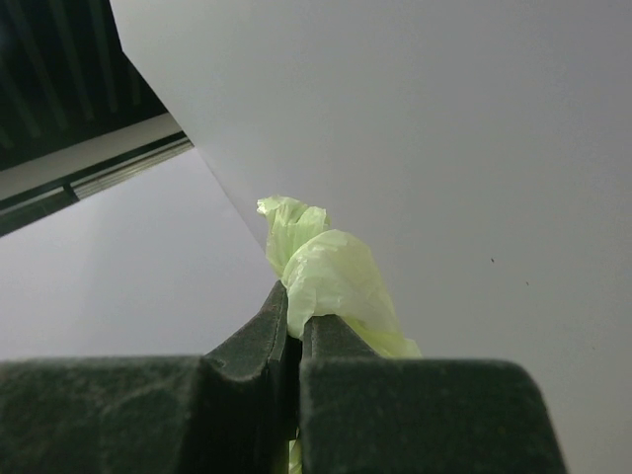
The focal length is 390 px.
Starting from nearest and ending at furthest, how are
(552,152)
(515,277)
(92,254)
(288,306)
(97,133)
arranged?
(288,306) < (552,152) < (515,277) < (92,254) < (97,133)

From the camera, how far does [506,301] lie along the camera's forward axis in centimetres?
36.2

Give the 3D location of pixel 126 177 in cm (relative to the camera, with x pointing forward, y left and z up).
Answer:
(285.0, 141.9, 45.7)

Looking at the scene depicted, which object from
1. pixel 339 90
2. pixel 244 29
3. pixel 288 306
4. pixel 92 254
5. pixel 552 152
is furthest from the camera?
pixel 92 254

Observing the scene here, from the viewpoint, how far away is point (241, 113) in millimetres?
600

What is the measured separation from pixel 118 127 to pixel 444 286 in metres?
3.02

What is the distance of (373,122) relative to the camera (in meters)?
0.38

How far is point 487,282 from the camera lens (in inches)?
14.52

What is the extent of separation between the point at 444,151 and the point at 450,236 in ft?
0.30

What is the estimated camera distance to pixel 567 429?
0.38 meters

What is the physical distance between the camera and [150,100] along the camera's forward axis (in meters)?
2.70

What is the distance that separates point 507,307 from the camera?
0.36 metres

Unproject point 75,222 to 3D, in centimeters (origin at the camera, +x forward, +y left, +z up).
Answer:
(77.9, 49.3, 3.3)

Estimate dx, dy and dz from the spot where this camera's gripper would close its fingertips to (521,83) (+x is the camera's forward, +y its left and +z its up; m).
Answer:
(0.094, -0.135, 0.118)

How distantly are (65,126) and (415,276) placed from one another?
2.85 metres

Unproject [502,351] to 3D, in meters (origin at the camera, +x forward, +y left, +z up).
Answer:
(0.404, -0.193, -0.118)

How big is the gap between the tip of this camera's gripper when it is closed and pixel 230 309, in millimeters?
680

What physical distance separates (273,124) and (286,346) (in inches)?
19.23

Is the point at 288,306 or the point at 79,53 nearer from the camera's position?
the point at 288,306

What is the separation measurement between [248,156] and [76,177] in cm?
266.6

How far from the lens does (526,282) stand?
330 mm

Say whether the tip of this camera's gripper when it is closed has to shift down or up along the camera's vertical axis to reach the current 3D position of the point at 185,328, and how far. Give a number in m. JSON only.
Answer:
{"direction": "down", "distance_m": 0.156}

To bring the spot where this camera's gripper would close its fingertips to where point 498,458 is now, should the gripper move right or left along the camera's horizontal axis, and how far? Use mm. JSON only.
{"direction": "right", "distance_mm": 20}

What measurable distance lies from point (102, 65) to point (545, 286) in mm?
2565

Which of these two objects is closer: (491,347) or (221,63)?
(491,347)

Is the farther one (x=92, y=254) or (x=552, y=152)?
(x=92, y=254)

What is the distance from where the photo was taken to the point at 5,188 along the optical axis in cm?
262.5
